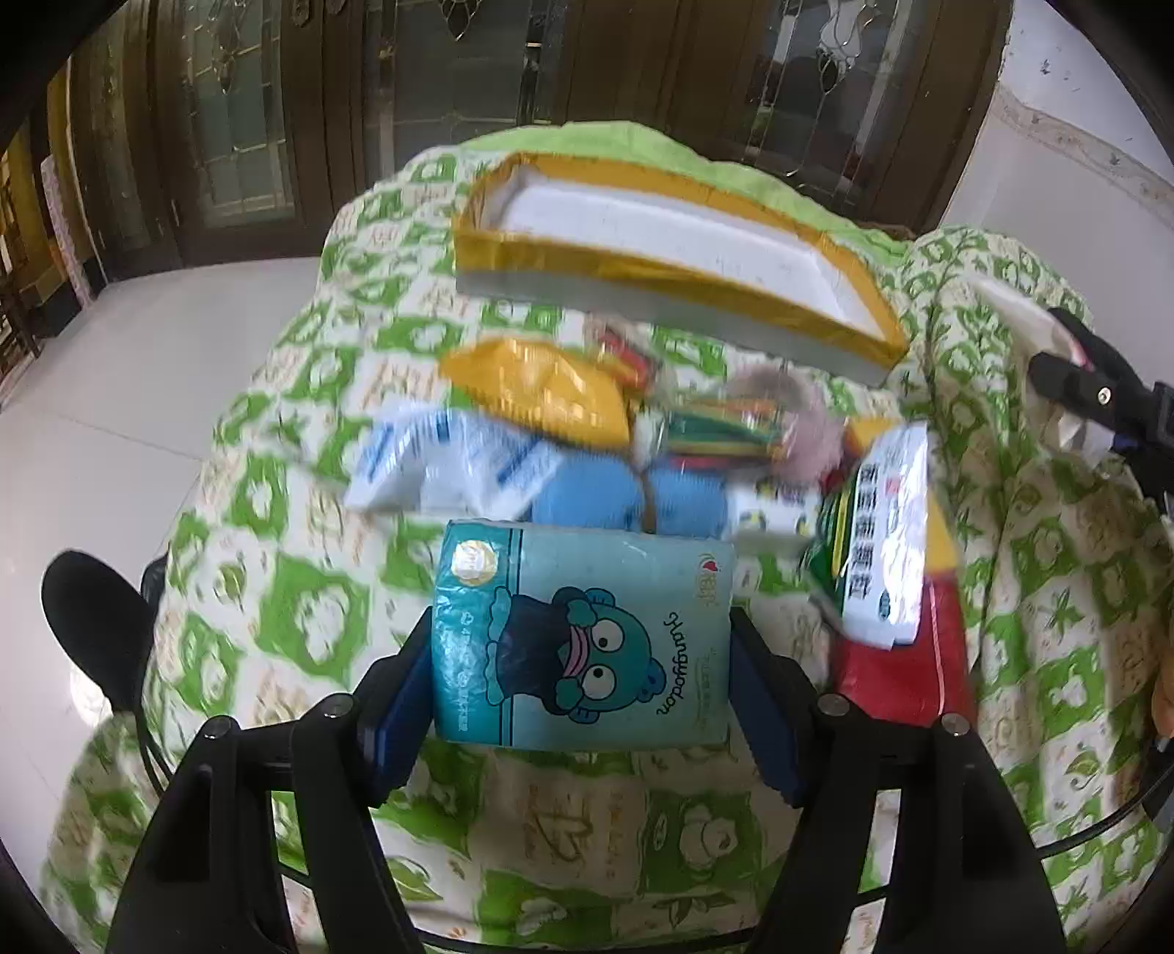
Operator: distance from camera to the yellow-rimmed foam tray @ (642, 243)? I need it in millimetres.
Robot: 304 millimetres
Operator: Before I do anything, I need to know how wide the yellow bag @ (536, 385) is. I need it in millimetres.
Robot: 29 millimetres
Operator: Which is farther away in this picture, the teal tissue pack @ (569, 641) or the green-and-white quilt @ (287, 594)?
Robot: the green-and-white quilt
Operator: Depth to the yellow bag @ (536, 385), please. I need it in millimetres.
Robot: 144 millimetres
